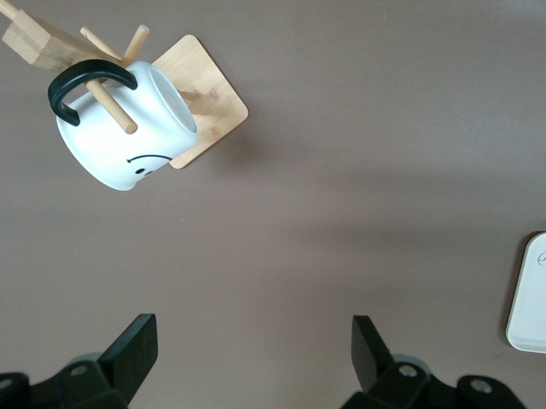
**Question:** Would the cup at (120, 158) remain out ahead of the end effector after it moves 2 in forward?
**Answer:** Yes

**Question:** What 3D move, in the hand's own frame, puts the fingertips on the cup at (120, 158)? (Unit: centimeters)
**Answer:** Left by 11.9 cm, up by 9.4 cm and forward by 11.9 cm

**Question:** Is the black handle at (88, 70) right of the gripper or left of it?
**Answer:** Left

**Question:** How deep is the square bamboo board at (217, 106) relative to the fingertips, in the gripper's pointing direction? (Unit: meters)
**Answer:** 0.392 m

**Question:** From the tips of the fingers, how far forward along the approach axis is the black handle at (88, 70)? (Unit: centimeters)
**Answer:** 8.7 cm

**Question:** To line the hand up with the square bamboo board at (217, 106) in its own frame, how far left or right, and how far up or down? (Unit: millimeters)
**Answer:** Left by 86 mm and up by 194 mm

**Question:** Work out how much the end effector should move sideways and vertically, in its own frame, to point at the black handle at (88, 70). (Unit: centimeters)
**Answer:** Left by 12.6 cm and up by 15.5 cm

